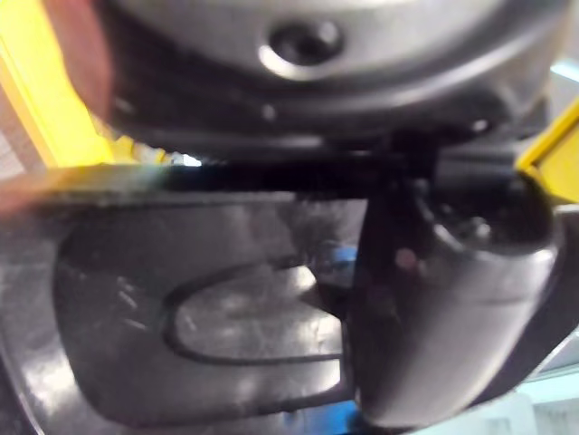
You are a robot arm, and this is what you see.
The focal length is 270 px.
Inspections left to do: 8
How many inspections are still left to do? 8 inspections
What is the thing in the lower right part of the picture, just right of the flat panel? It is a smooth, glossy black part shaped like a rounded cylinder.
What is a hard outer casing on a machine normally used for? It normally protects the parts inside from knocks and dirt.
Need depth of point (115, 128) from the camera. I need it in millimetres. 55 millimeters.
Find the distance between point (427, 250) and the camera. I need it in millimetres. 48 millimeters.
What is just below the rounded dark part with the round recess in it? A black panel with a rounded outline
